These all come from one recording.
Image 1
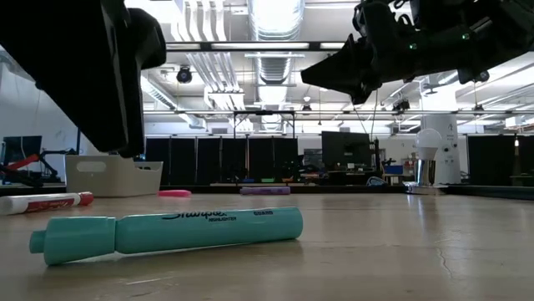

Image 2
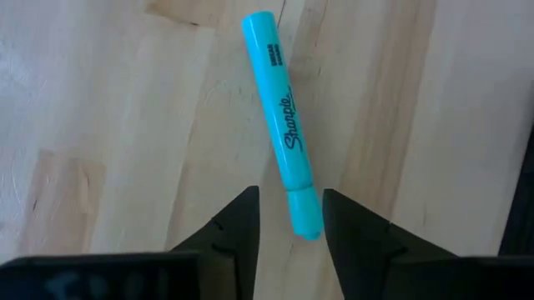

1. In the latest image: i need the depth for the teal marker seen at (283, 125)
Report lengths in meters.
~0.134 metres
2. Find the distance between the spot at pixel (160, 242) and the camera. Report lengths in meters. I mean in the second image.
~0.155 metres
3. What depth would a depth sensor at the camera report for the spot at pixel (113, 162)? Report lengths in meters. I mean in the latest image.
~0.155 metres
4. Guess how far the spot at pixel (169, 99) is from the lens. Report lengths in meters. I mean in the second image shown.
~0.153 metres
